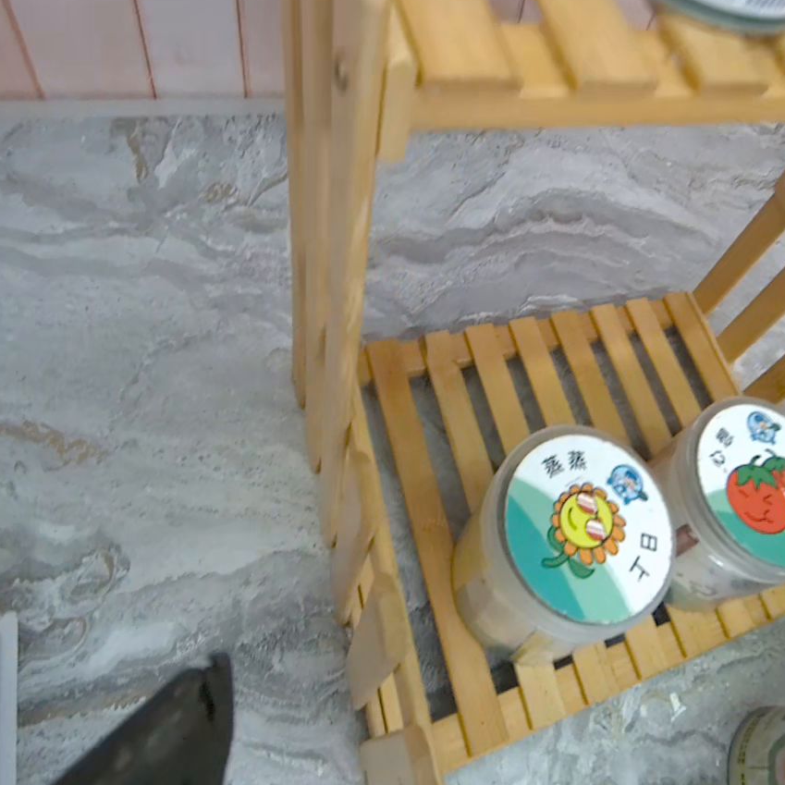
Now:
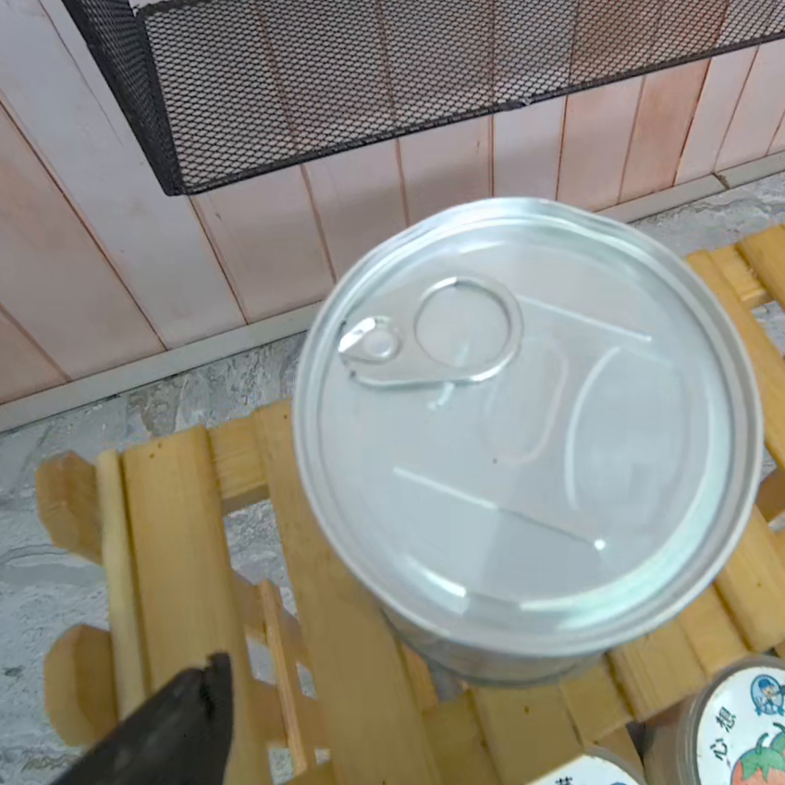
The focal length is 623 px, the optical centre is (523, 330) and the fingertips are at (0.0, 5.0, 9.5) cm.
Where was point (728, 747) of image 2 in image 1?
[725, 458]
